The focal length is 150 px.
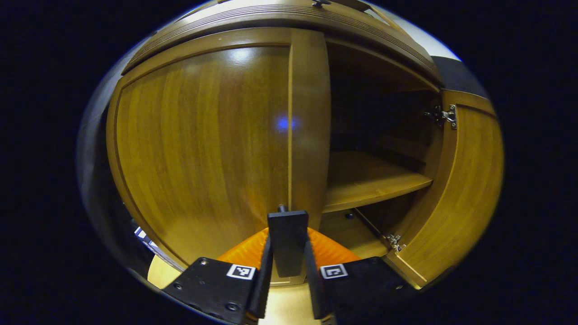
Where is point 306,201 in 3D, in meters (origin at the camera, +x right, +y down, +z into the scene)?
(0.016, 0.038, 0.123)

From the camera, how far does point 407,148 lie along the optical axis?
0.811 ft

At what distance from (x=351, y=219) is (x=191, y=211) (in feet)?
1.672

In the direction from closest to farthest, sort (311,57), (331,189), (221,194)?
(311,57), (221,194), (331,189)

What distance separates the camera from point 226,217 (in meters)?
0.120

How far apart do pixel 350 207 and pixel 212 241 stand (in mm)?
168

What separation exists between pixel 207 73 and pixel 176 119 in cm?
4.7

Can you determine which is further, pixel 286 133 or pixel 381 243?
pixel 381 243

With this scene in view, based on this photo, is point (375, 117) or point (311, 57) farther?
point (375, 117)

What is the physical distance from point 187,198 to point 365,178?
9.44 inches

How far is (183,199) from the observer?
0.350ft

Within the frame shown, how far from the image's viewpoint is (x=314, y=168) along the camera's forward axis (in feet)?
0.378

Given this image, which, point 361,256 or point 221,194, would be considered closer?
point 221,194

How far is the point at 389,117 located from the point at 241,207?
389 mm

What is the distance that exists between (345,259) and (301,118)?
0.383 feet

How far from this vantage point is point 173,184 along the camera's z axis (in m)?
0.100

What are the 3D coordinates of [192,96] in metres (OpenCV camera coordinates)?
(-0.073, -0.058, 0.080)

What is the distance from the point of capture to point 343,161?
0.298 meters

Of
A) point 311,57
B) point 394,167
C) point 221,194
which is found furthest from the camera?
point 394,167

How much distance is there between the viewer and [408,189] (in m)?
0.165

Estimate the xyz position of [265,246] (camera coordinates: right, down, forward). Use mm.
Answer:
(-19, 74, 96)

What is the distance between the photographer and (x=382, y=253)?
0.270 metres

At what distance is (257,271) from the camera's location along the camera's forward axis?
0.197 feet
